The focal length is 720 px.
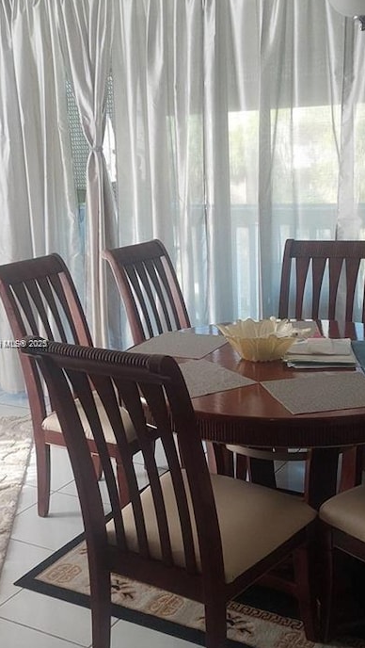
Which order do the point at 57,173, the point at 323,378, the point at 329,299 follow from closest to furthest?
the point at 323,378
the point at 329,299
the point at 57,173

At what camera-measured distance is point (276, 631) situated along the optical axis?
82.1 inches

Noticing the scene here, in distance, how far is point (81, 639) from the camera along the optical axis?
6.92 feet

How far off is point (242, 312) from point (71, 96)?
1.57 metres

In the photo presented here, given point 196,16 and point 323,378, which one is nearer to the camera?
point 323,378

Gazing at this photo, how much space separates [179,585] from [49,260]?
1.67 m

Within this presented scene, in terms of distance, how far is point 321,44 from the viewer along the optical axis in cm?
326

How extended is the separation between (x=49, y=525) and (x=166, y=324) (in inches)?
37.9

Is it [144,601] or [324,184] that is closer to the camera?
[144,601]

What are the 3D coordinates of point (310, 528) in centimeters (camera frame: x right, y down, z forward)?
(34, 55, 187)

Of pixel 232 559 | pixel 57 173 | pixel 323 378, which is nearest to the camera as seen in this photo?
pixel 232 559

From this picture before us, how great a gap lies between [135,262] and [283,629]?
1.62m

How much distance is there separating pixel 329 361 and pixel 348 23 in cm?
173

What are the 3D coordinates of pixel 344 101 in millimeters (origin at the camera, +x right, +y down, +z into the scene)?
(732, -1001, 3213)

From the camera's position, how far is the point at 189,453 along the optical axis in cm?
154

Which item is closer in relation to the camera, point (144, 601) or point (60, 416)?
point (60, 416)

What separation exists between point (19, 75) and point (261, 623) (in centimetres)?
326

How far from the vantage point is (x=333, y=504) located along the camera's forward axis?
1.85m

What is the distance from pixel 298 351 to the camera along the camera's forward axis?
2.33m

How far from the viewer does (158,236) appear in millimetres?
3799

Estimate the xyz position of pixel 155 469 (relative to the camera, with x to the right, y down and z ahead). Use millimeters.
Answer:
(-61, 336, 1646)

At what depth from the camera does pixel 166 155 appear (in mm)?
3722

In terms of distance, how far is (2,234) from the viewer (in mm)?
4319
